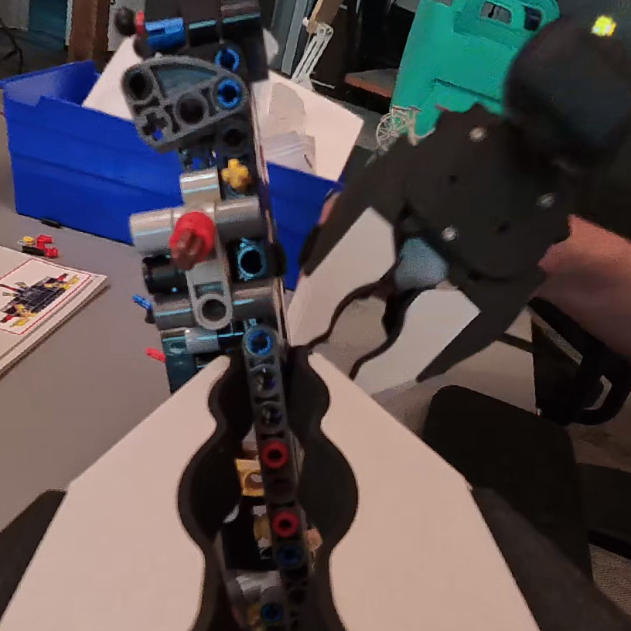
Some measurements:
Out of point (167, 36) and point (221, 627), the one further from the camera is point (167, 36).
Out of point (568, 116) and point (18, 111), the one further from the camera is point (18, 111).
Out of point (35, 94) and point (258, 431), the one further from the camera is point (35, 94).
